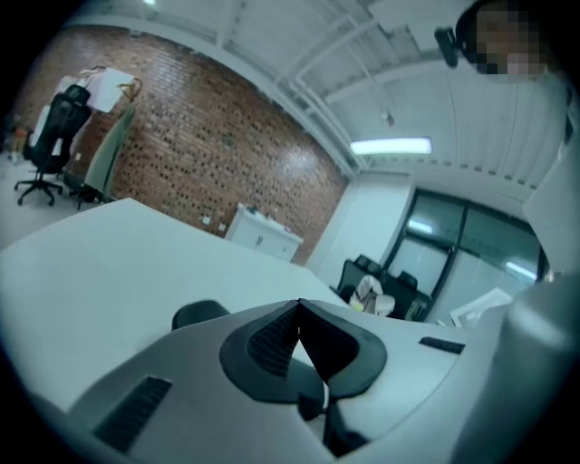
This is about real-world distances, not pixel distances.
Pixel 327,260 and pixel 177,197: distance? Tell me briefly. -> Estimated: 265 cm.
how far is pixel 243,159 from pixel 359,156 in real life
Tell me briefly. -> 199 cm or so.
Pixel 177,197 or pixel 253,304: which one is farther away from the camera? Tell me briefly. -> Pixel 177,197 is more distant.
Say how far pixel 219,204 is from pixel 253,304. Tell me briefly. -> Best guess: 188 cm.
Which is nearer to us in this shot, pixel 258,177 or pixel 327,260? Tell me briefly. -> That's pixel 258,177.
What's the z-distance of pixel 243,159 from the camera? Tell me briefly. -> The camera is 172 cm from pixel 243,159.
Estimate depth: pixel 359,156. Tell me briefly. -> Depth: 220 cm.
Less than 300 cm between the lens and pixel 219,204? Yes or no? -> yes
